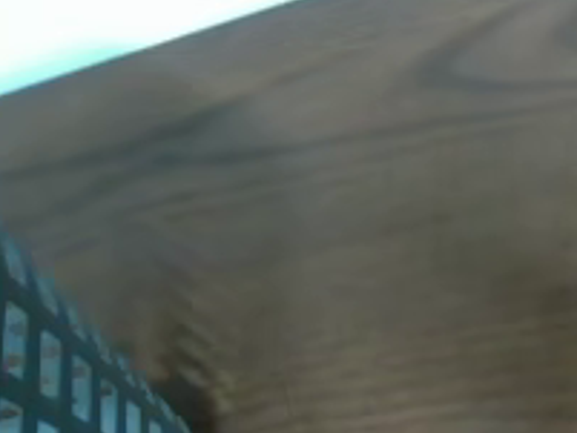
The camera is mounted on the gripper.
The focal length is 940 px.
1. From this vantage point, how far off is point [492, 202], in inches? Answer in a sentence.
In this image, the depth of point [492, 202] is roughly 21.1 in.
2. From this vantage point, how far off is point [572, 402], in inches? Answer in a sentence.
In this image, the depth of point [572, 402] is roughly 18.0 in.
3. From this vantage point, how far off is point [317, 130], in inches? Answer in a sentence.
In this image, the depth of point [317, 130] is roughly 24.2 in.
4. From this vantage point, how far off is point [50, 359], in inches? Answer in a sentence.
In this image, the depth of point [50, 359] is roughly 13.9 in.
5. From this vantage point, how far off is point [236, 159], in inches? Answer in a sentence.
In this image, the depth of point [236, 159] is roughly 24.7 in.
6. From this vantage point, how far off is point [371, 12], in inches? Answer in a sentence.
In this image, the depth of point [371, 12] is roughly 25.6 in.
